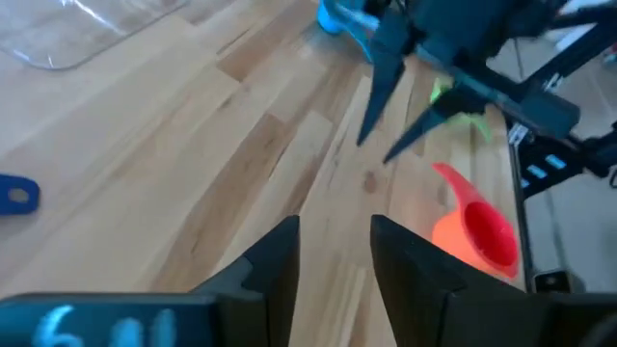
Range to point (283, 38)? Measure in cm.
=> Point (283, 38) appears at a camera distance of 46.8 cm.
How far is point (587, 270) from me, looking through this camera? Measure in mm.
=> The range from the camera to point (587, 270) is 2107 mm.
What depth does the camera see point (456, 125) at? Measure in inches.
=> The range from the camera to point (456, 125) is 21.7 in.
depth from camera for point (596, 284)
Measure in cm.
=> Point (596, 284) lies at roughly 206.1 cm from the camera.
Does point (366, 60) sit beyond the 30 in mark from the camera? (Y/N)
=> N
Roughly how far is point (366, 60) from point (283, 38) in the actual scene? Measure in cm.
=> The distance from point (366, 60) to point (283, 38) is 15.4 cm.
